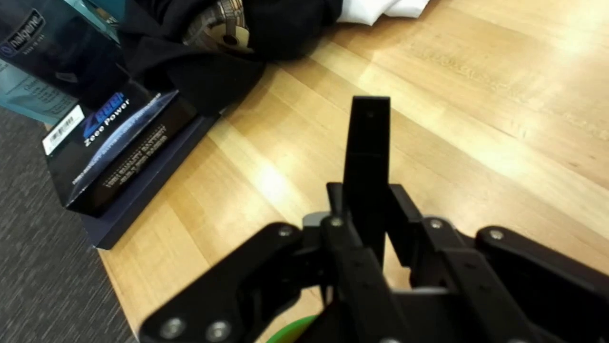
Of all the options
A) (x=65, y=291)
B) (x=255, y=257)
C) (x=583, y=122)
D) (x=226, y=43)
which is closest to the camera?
(x=255, y=257)

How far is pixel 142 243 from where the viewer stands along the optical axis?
38.0cm

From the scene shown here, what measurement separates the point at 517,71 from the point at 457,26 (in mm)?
70

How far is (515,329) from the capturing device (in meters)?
0.071

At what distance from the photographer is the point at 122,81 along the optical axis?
38.4 centimetres

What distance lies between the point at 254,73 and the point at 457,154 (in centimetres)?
20.6

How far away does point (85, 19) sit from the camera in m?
0.416

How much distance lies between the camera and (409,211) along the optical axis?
0.455 feet

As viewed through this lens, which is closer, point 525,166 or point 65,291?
point 525,166

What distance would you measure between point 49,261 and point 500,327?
252.0 centimetres

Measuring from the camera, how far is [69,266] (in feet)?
6.324

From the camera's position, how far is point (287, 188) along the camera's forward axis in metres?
0.327

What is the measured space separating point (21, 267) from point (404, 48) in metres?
2.655

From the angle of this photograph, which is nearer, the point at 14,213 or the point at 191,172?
the point at 191,172

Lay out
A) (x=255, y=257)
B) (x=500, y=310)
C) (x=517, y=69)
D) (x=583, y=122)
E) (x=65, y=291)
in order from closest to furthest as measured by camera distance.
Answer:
(x=500, y=310) < (x=255, y=257) < (x=583, y=122) < (x=517, y=69) < (x=65, y=291)

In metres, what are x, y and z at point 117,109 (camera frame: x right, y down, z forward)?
(-0.196, -0.065, 0.366)

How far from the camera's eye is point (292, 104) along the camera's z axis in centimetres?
36.2

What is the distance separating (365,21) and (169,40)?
182 millimetres

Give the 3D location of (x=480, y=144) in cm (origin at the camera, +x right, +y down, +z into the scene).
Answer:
(13.3, -2.1, 26.4)

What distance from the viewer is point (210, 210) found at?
360 mm

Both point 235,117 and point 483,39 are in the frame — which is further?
point 235,117

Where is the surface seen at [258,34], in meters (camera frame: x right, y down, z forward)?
(-0.044, -0.131, 0.331)

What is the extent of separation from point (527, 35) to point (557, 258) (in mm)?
240
